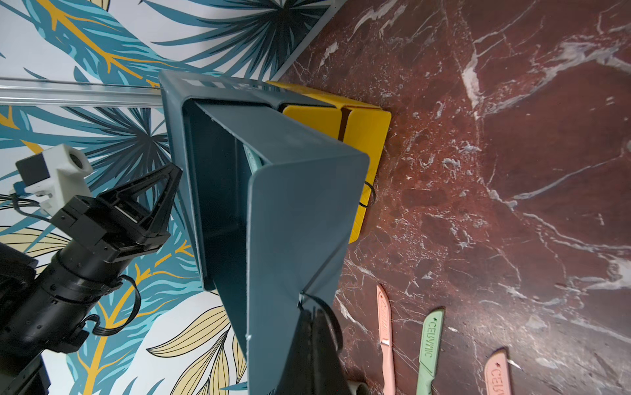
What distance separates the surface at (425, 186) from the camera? 25.0 centimeters
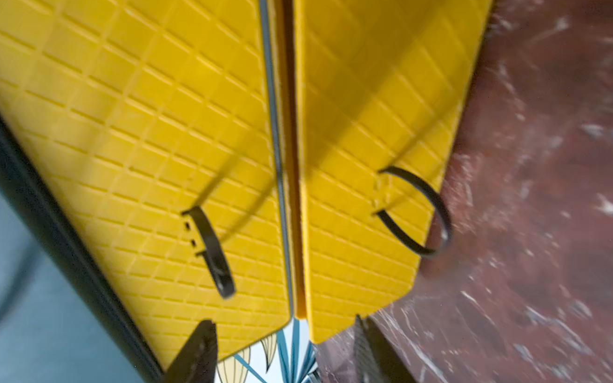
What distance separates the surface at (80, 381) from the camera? 12.3 centimeters
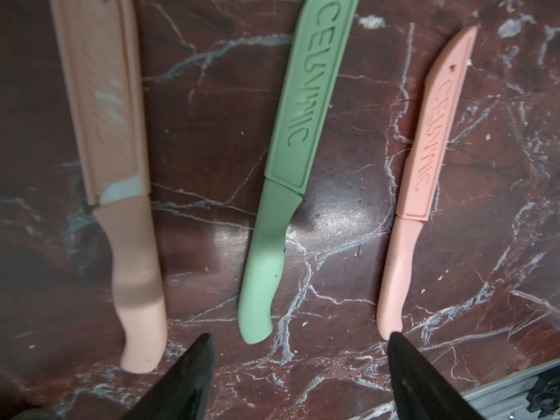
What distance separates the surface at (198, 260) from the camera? 11.7 centimeters
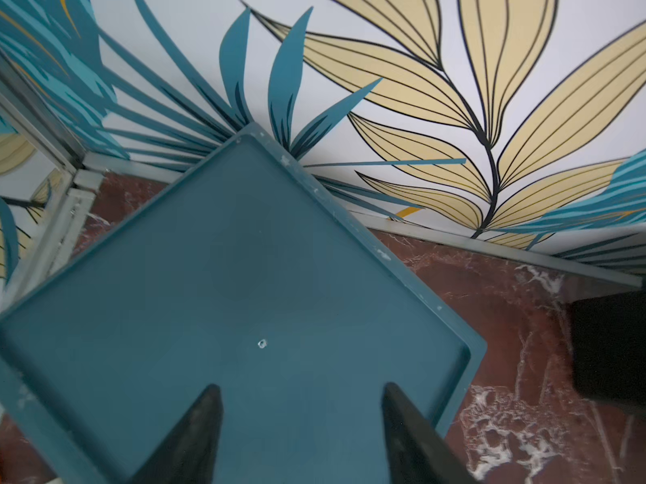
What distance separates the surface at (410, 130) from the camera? 30.5 centimeters
